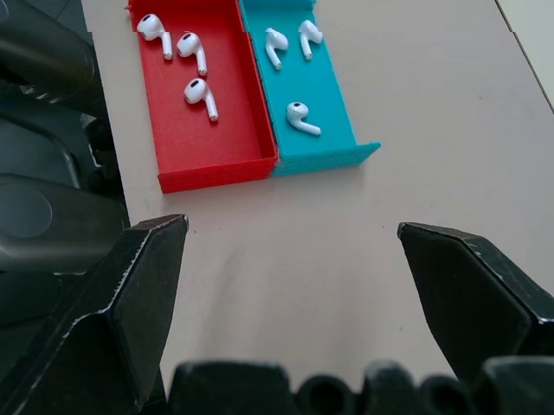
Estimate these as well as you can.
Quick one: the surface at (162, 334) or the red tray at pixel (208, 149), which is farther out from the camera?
I'd go with the red tray at pixel (208, 149).
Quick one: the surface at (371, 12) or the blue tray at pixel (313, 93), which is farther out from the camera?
I'd go with the surface at (371, 12).
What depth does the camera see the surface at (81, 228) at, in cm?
I'd say 35.8 centimetres.
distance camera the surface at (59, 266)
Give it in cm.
About 35.1 centimetres.
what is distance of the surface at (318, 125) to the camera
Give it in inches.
Close to 10.2 inches.
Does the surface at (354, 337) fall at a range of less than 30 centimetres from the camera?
Yes.
